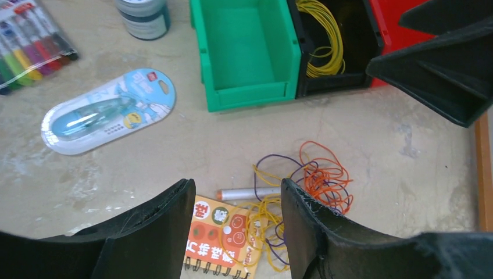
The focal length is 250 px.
Treated as a south-up map, would the small notebook seen at x=206, y=257 lie to the south of the marker pack seen at x=36, y=49?
No
In a coordinate system for this image where y increases upward, would the small notebook seen at x=206, y=257 get a higher y value than the marker pack seen at x=36, y=49?
No
Reading the photo right to left like a line of Arabic text, do you come to the marker pack seen at x=36, y=49 before or after the photo's centre?
After
If the camera photo were rotated 360 degrees, which side of the small notebook seen at x=206, y=257 would the marker pack seen at x=36, y=49 appear on: right or left?
Left
